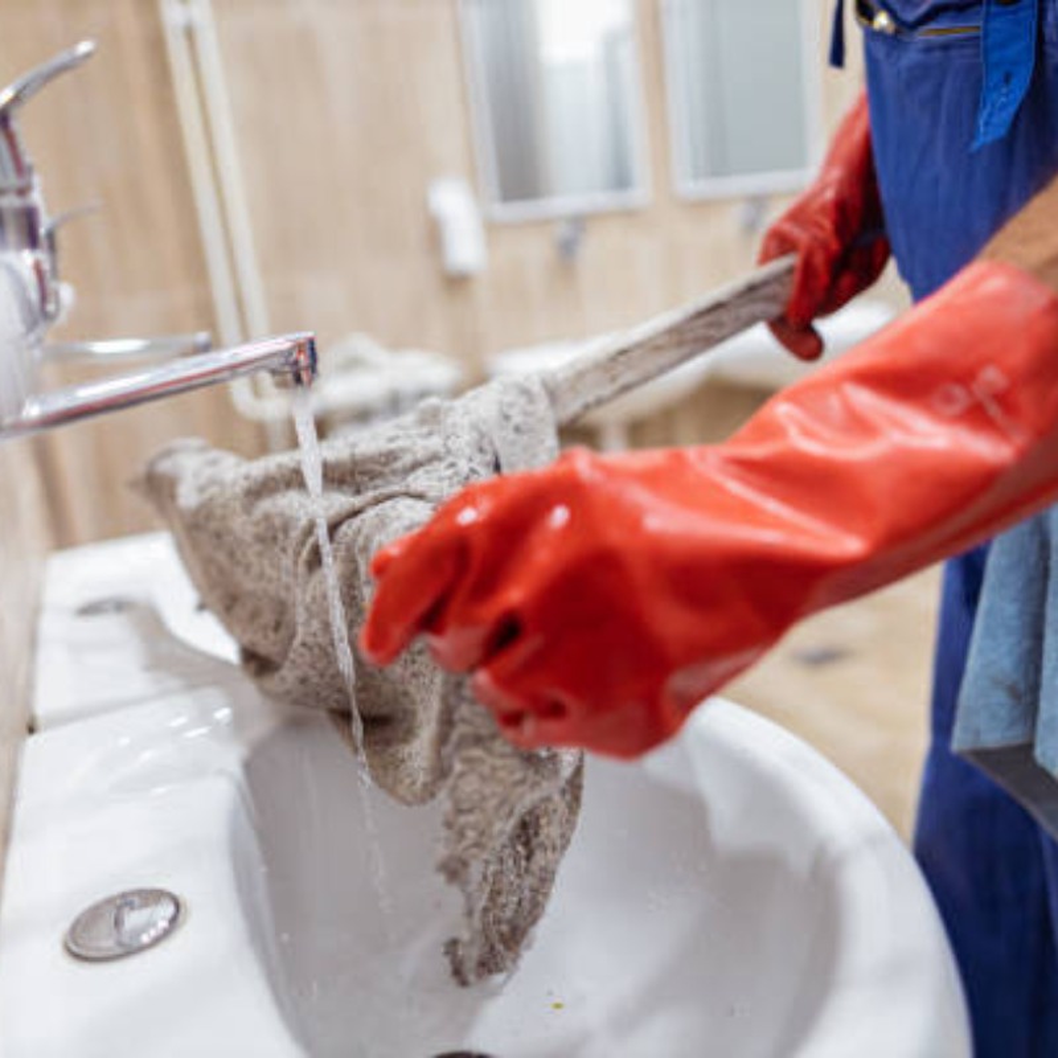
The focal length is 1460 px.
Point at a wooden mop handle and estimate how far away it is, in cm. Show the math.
Pixel: (668, 341)
Opposite edges: (552, 402), (792, 275)
Span in pixels = √((792 − 552)² + (402 − 275)²) = 272 px
Physical span ≈ 15.7 cm
Depth = focal length × physical span ÷ span in pixels = 1460 × 15.7 ÷ 272 = 84.3 cm
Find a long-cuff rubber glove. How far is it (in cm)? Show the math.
Pixel: (832, 237)
Opposite edges: (798, 353), (864, 94)
Span in pixels = √((864 − 798)² + (353 − 94)²) = 267 px
Physical span ≈ 18.1 cm
Depth = focal length × physical span ÷ span in pixels = 1460 × 18.1 ÷ 267 = 99.0 cm
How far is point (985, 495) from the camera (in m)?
0.55
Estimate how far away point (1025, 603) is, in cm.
81.3
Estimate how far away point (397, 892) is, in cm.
80.6
